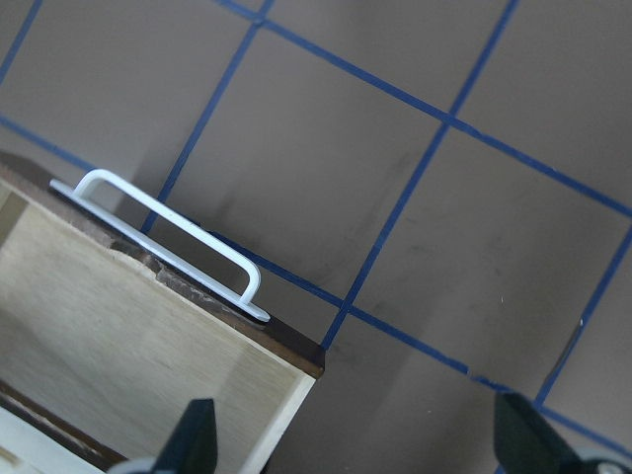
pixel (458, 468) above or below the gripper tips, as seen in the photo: below
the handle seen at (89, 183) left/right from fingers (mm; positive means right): -198
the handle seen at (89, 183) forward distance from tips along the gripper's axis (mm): 219
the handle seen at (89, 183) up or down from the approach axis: up
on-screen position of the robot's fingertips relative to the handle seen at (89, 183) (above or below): below
